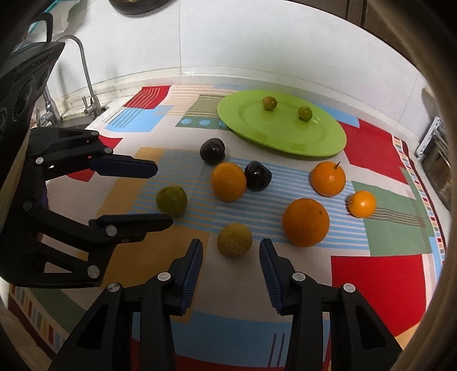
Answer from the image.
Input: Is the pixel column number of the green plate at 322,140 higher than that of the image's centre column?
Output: yes
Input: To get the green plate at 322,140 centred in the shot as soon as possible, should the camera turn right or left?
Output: right
